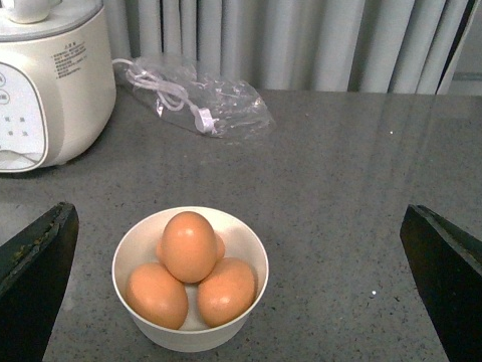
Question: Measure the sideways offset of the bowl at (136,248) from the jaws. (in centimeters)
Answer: 6.1 to the left

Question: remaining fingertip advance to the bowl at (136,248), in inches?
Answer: 6.2

